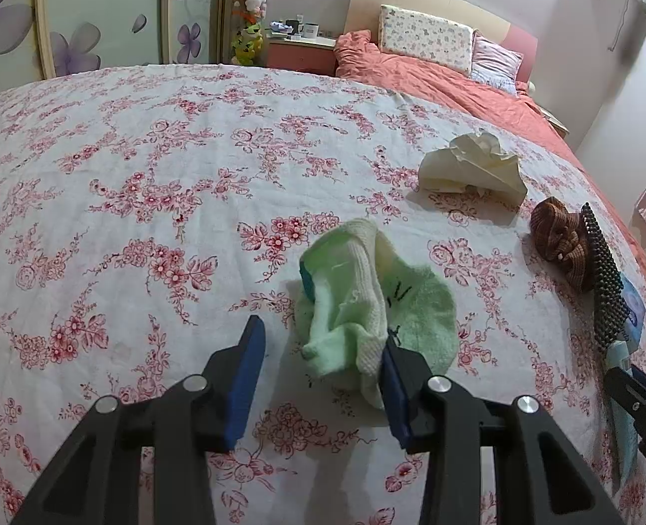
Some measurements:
* **the point at (83, 329) distance to camera:** 4.1 inches.
* **can see the floral tablecloth:** 1.
* **the point at (203, 31) compared to the point at (134, 337), nearer:** The point at (134, 337).
